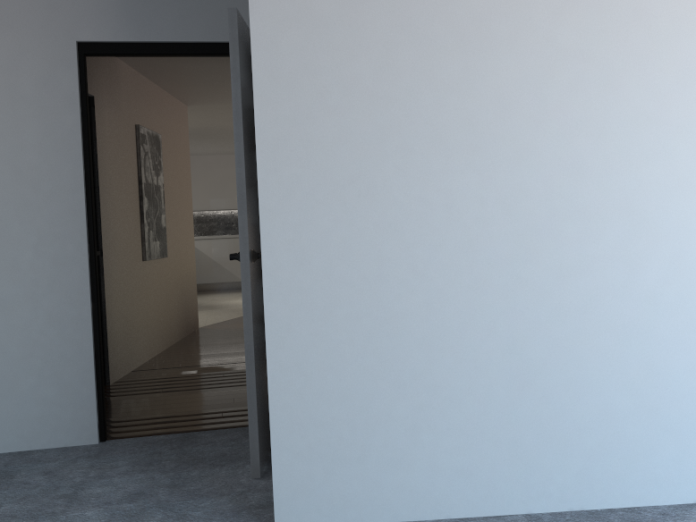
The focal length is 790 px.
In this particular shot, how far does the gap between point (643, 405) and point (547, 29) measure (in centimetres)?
141

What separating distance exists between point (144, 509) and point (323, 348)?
1.03 m

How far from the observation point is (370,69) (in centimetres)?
279

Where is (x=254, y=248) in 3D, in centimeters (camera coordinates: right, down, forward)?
(-42, -6, 358)

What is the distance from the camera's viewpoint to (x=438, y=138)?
280cm

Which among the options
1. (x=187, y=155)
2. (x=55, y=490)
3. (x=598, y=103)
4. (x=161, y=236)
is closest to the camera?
(x=598, y=103)

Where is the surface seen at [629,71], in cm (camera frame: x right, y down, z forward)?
(102, -68, 278)

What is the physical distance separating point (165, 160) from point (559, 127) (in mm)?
5620

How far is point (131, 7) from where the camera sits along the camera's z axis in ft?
13.6

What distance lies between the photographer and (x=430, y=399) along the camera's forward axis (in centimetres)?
284

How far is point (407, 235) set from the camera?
281 centimetres

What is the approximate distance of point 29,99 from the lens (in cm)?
410

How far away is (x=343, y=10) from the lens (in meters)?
2.78

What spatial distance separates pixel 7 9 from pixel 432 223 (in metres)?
2.64

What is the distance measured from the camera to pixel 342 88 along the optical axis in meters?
2.79

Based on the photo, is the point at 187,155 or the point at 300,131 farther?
the point at 187,155

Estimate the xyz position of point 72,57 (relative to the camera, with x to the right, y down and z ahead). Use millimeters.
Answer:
(-1411, -1049, 4121)

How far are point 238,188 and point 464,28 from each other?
120cm

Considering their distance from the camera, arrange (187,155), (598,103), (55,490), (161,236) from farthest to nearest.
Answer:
(187,155) → (161,236) → (55,490) → (598,103)

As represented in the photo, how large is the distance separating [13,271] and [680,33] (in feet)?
10.9

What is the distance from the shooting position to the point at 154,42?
4203 mm

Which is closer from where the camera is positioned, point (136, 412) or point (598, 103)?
point (598, 103)

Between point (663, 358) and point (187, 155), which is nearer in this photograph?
point (663, 358)
